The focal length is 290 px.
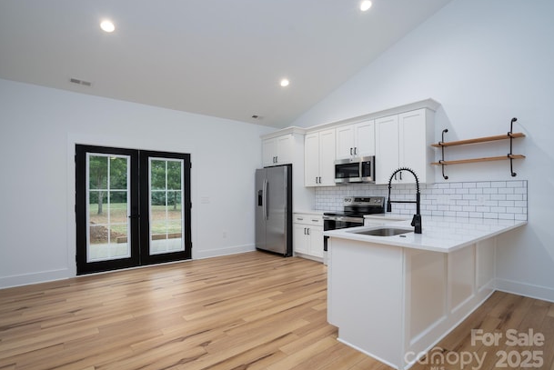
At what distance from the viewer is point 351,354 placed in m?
2.10

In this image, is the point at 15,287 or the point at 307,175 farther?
the point at 307,175

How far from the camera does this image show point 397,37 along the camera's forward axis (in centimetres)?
439

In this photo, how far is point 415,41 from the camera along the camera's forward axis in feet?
14.0

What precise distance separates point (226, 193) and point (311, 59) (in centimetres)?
281

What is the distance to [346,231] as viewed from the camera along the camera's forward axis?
2.43 meters

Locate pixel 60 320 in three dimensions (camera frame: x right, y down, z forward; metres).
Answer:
(-2.07, 1.30, 2.70)

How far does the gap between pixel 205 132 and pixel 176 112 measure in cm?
61

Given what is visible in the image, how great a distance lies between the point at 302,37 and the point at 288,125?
8.07ft

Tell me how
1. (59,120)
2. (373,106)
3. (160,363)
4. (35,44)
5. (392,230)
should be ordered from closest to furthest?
1. (160,363)
2. (392,230)
3. (35,44)
4. (59,120)
5. (373,106)

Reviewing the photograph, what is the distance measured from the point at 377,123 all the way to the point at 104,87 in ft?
13.2

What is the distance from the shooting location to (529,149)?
3.28 m

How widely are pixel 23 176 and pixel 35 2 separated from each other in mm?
2154

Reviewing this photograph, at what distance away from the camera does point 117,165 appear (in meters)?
4.41

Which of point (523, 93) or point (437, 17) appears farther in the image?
point (437, 17)

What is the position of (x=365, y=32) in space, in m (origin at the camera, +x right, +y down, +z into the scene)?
(1.26, -2.18, 4.12)

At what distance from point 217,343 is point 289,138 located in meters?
3.90

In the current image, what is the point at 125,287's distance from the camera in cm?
361

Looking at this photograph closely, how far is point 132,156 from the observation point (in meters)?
4.53

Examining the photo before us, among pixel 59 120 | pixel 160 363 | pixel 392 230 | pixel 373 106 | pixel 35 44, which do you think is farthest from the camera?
pixel 373 106

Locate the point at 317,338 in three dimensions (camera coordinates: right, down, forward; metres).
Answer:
(0.33, 1.26, 2.33)

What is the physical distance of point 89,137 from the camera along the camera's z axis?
416cm

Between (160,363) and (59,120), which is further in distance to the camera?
(59,120)
